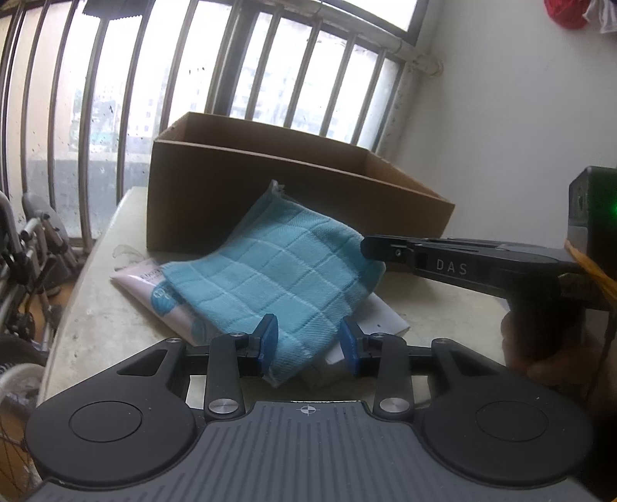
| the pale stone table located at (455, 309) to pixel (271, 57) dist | 85.3 centimeters |
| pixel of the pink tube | (150, 285) |
